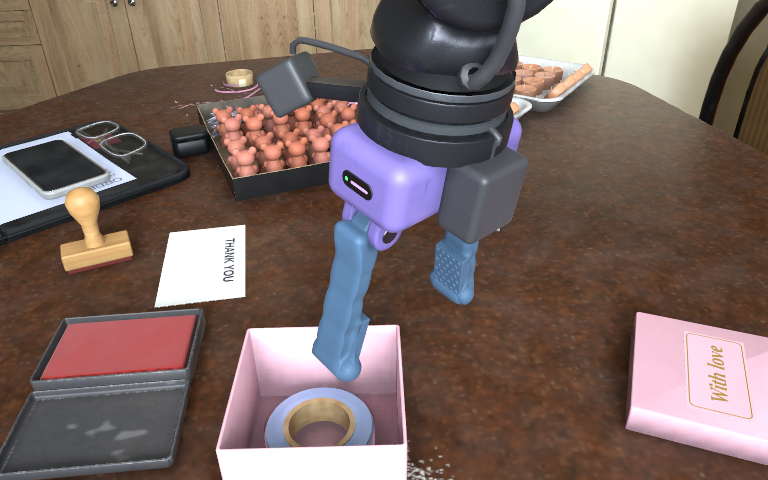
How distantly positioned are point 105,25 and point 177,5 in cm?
33.0

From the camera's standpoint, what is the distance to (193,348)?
460 mm

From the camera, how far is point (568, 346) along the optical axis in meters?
0.48

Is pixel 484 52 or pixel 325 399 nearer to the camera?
pixel 484 52

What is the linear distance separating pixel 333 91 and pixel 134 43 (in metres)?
2.80

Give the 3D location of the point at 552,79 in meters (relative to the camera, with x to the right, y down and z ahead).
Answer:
(0.269, -0.256, 0.990)

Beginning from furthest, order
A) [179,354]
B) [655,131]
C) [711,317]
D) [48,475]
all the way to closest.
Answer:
[655,131]
[711,317]
[179,354]
[48,475]

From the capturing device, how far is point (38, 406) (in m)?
0.43

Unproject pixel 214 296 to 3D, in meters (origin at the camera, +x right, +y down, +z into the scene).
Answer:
(-0.148, 0.049, 0.540)

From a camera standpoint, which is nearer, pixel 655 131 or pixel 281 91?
pixel 281 91

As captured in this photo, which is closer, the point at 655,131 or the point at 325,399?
the point at 325,399

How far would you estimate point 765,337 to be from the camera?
0.45 metres

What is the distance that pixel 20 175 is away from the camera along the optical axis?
71.9 cm

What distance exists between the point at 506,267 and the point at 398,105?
35.0 centimetres

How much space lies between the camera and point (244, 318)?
51.4 centimetres

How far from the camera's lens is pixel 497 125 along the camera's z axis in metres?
0.26

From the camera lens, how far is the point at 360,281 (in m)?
0.29

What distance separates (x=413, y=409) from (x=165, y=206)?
15.68 inches

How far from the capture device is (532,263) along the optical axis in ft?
1.90

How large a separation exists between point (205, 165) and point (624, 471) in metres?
0.59

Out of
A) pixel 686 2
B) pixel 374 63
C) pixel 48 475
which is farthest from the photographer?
pixel 686 2

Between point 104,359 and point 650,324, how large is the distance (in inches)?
16.02

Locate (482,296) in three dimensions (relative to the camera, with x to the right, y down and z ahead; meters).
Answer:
(0.085, 0.049, 0.535)
